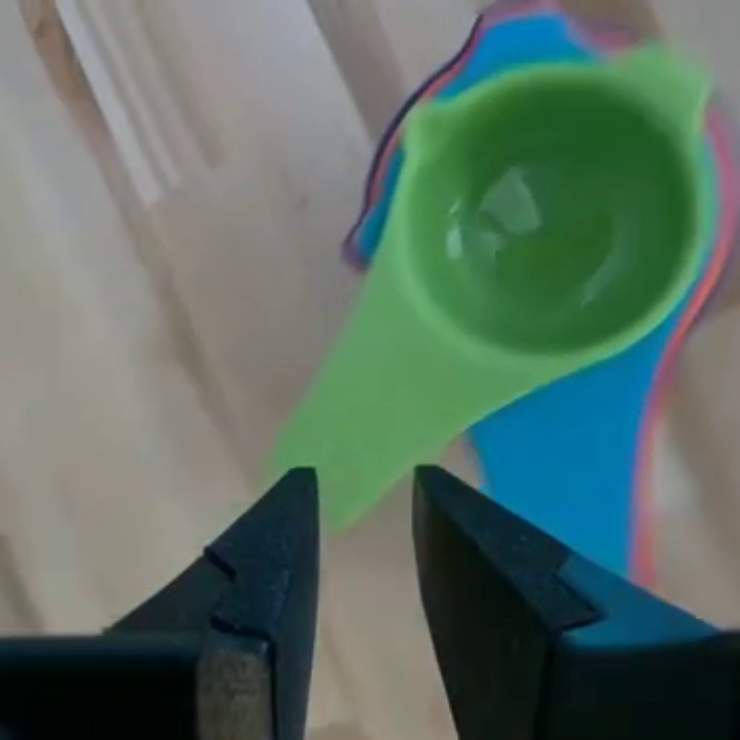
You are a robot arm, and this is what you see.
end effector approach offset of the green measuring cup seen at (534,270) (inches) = 2.7
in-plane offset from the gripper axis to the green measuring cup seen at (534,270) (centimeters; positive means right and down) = [+4.5, -2.2]
